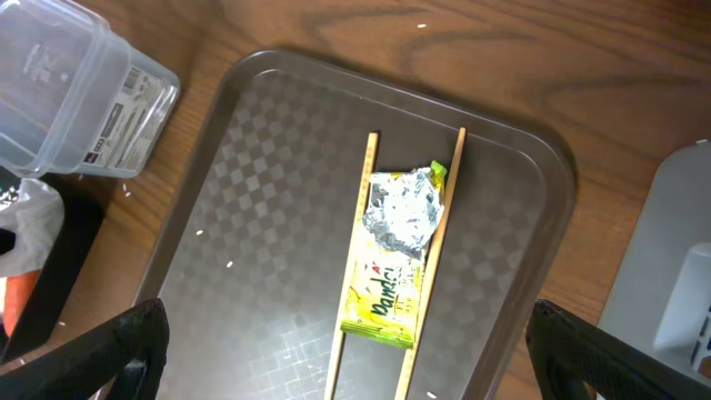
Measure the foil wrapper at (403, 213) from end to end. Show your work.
Actual span ≈ 5.9 cm
Edge pixels: (397, 250), (410, 172)
Span in pixels = √((410 − 397)² + (250 − 172)²) = 79 px
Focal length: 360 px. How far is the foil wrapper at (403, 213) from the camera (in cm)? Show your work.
Depth = focal length × actual span / span in pixels = 360 × 5.9 / 79 = 26.9 cm
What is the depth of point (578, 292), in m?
0.253
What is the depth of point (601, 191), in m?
0.255
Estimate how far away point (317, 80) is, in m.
0.315
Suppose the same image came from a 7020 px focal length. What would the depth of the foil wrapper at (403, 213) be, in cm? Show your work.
Depth = focal length × actual span / span in pixels = 7020 × 5.9 / 79 = 524.3 cm
